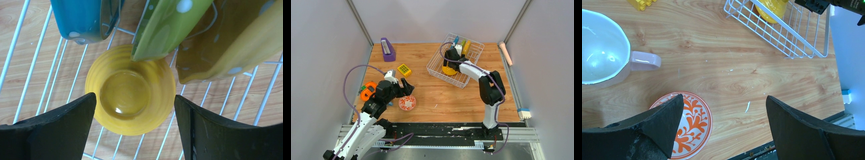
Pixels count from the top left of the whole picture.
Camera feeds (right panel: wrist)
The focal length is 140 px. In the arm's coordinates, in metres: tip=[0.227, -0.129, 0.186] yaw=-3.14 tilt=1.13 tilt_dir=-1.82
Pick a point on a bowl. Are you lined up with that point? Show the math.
Bowl: at (693, 123)
Spot straight below the gripper: (689, 101)
Gap right in the picture: about 0.016 m
Gap up in the picture: about -0.042 m
Picture right, in the arm's axes = (cos(yaw), sin(yaw)) = (cos(-3.14), sin(-3.14)) = (-1.000, -0.002)
Picture up, in the arm's axes = (-sin(yaw), cos(yaw)) = (0.002, -1.000)
Move = gap right * picture right + gap up * picture up = 0.016 * (-1.000, -0.002) + (-0.042) * (0.002, -1.000) = (-0.016, 0.042) m
Goal = tip + move = (0.227, -0.129) + (-0.016, 0.042) = (0.211, -0.087) m
Length of the move = sqrt((-0.016)^2 + 0.042^2) = 0.045 m
Lined up (within 0.02 m)? 0.045 >= 0.02, so no
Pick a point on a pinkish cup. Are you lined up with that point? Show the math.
Pinkish cup: at (602, 56)
Spot straight below the gripper: (689, 101)
Gap right in the picture: about -0.144 m
Gap up in the picture: about 0.071 m
Picture right, in the arm's axes = (cos(yaw), sin(yaw)) = (cos(-3.14), sin(-3.14)) = (-1.000, -0.002)
Picture up, in the arm's axes = (-sin(yaw), cos(yaw)) = (0.002, -1.000)
Move = gap right * picture right + gap up * picture up = -0.144 * (-1.000, -0.002) + 0.071 * (0.002, -1.000) = (0.144, -0.071) m
Goal = tip + move = (0.227, -0.129) + (0.144, -0.071) = (0.371, -0.200) m
Length of the move = sqrt(0.144^2 + (-0.071)^2) = 0.161 m
Lined up (within 0.02 m)? 0.161 >= 0.02, so no
